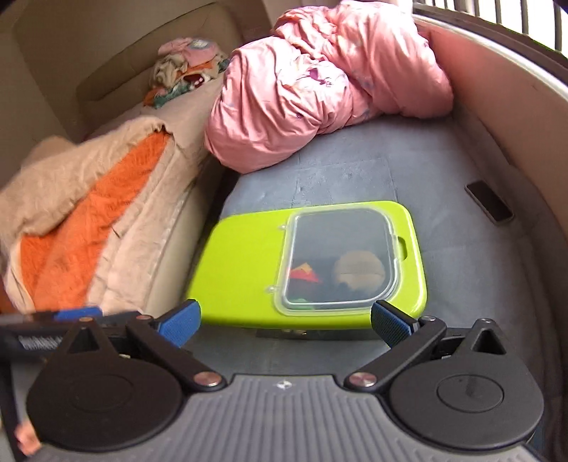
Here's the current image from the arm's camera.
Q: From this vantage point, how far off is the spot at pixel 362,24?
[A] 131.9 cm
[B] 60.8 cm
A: B
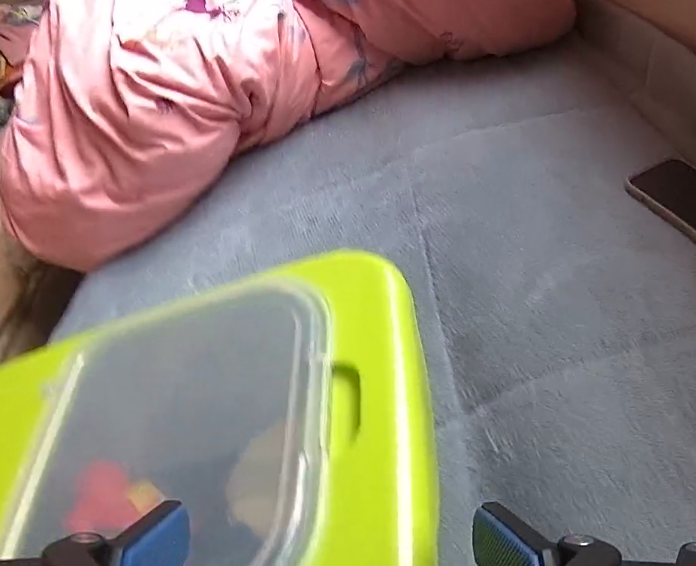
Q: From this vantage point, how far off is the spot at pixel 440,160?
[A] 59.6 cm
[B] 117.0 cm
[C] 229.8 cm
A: A
